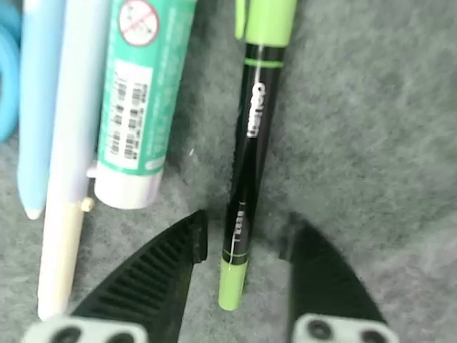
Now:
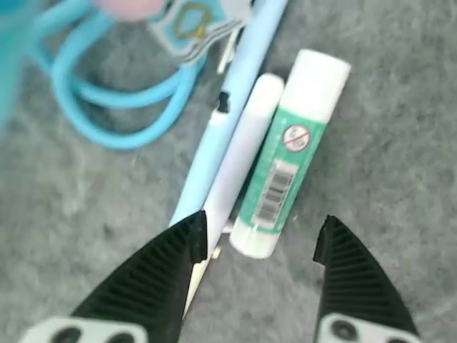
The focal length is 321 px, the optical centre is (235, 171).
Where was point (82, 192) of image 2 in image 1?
out of view
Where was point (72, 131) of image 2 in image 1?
out of view
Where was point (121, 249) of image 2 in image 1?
out of view
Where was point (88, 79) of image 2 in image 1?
out of view
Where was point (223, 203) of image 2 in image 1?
[79, 135]
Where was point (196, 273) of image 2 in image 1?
[67, 229]
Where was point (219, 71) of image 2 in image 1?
out of view
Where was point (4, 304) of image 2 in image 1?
out of view
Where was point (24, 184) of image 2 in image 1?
out of view
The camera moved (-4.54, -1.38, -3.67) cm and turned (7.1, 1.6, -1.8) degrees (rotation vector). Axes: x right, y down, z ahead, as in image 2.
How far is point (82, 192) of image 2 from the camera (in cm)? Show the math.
Same point in image 1: out of view, so can't triangulate
Depth by eye ≈ 14.3 cm
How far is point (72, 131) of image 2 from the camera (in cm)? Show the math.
Same point in image 1: out of view, so can't triangulate
Depth by eye ≈ 13.4 cm
